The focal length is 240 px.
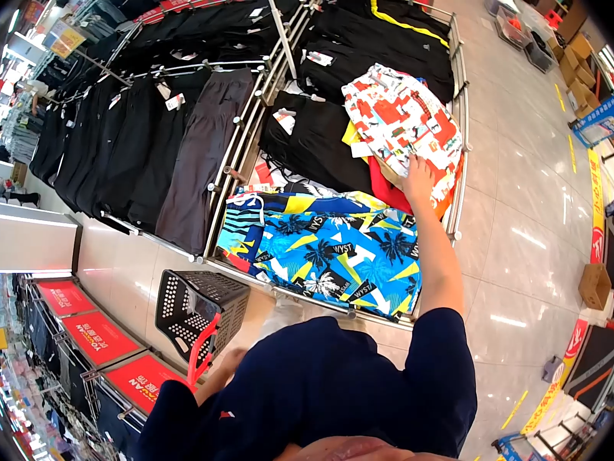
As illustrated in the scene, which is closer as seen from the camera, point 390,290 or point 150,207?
point 390,290

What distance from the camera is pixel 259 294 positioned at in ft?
4.60

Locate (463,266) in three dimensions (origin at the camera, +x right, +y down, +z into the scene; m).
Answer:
(1.059, 0.240, 1.324)

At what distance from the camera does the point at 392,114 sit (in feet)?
2.00

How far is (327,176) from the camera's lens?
711mm

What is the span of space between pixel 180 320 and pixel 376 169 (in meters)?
1.30

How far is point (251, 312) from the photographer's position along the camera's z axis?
1397 millimetres

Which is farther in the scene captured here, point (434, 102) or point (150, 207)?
point (150, 207)

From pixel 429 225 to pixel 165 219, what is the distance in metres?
0.86

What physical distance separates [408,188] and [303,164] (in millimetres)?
322

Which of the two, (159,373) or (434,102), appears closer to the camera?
(434,102)

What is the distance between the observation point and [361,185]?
2.315ft

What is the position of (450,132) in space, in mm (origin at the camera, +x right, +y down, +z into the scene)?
(454, -306, 595)

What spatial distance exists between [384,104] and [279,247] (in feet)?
1.76

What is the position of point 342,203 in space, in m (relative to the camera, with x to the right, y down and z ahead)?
(0.101, -0.077, 0.662)

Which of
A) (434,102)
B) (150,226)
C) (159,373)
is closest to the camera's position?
(434,102)

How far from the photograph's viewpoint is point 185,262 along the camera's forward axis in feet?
5.28

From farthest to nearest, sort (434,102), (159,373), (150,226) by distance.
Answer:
(159,373) → (150,226) → (434,102)

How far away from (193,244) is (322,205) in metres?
0.42

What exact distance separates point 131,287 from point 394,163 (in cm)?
205.2

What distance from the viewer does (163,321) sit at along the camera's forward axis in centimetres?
107.6

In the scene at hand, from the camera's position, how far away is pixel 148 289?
156.5 centimetres

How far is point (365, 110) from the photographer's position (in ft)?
2.13
